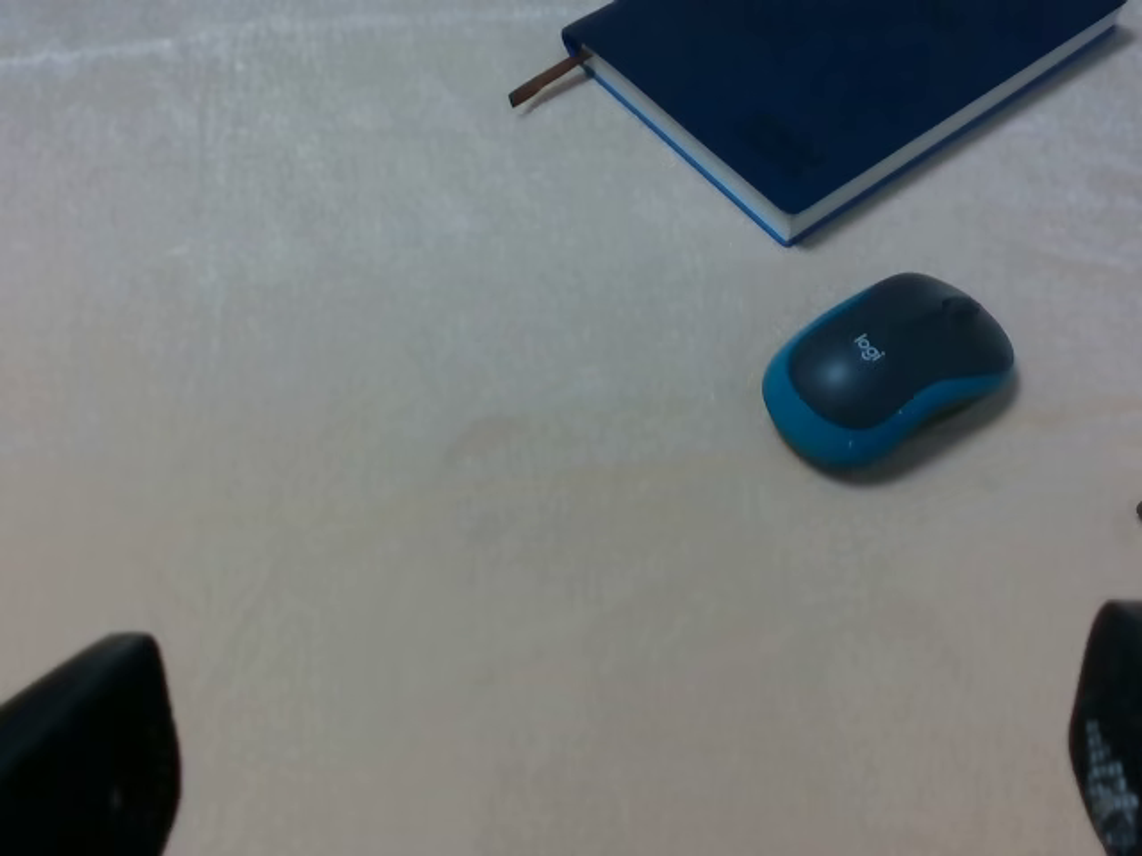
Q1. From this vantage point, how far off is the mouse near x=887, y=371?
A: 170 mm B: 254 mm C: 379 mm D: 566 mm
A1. C

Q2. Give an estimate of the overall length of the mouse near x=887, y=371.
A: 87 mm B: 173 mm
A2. A

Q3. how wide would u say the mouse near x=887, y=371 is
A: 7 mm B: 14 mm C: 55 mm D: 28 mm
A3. C

